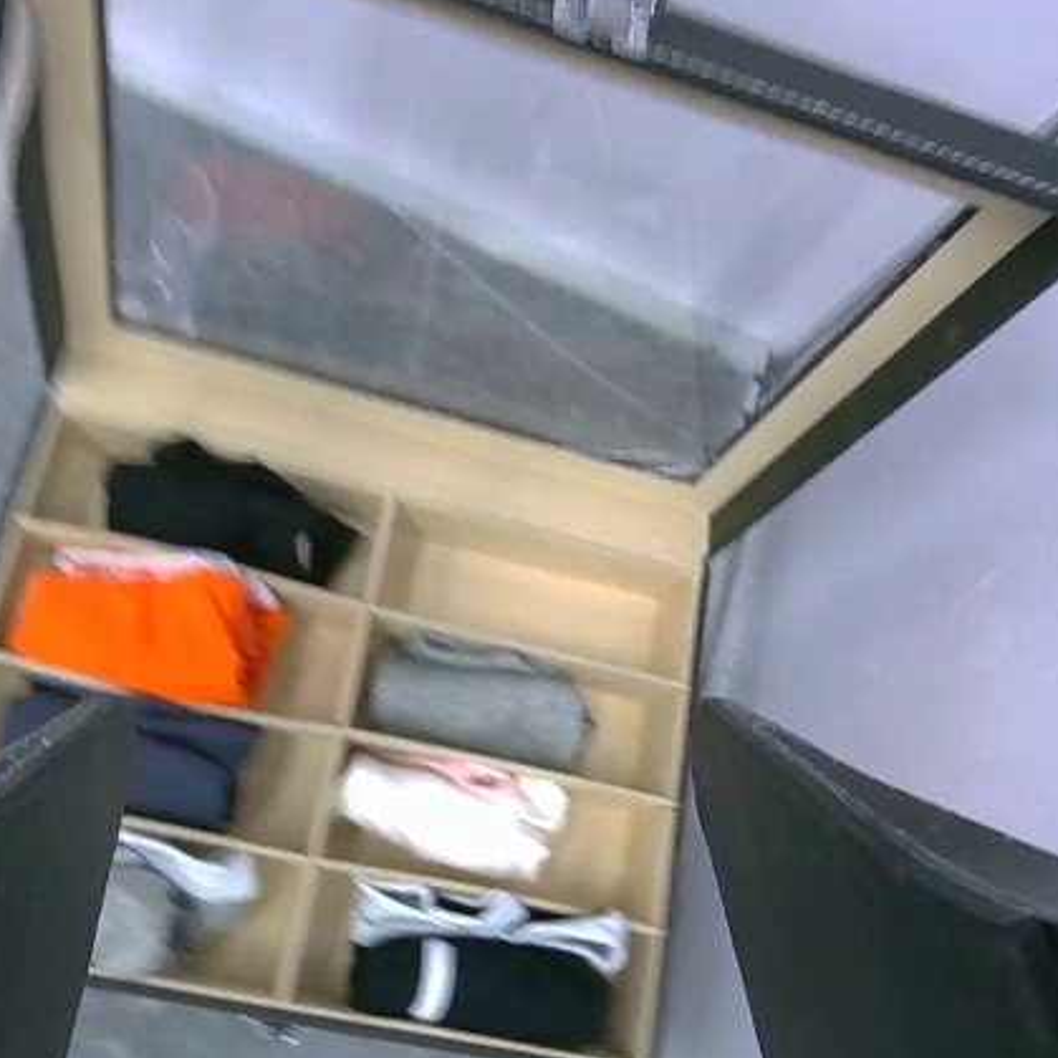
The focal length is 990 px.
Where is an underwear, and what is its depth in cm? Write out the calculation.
Location: (478, 698)
Edge pixels: (373, 677), (595, 723)
Size in pixels = √((595 - 373)² + (723 - 677)²) = 227 px
Physical size ≈ 11.2 cm
Depth = focal length × physical size / size in pixels = 990 × 11.2 / 227 = 48.8 cm
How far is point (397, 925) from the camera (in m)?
0.43
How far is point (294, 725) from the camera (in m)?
0.44
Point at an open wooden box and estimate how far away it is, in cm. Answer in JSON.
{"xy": [511, 473], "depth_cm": 49.3}
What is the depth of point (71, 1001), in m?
0.12
